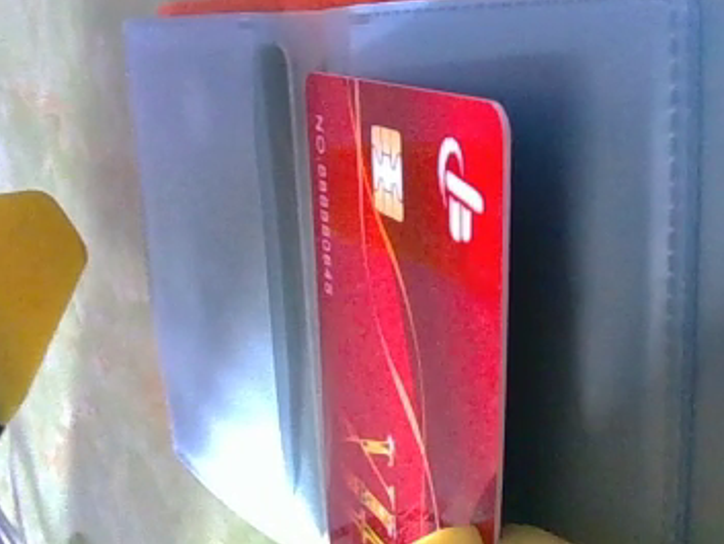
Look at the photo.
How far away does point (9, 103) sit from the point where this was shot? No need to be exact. 11 inches
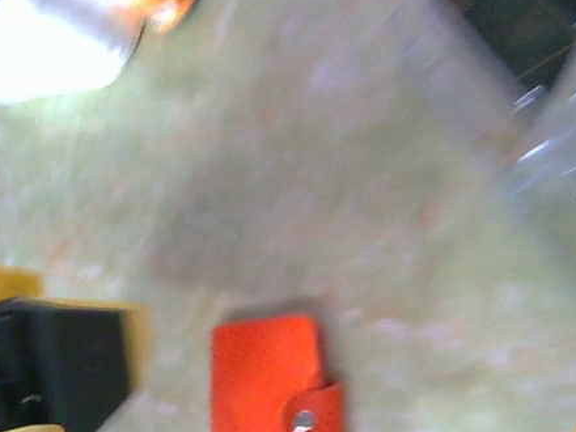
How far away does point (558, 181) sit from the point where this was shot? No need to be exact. 9 inches
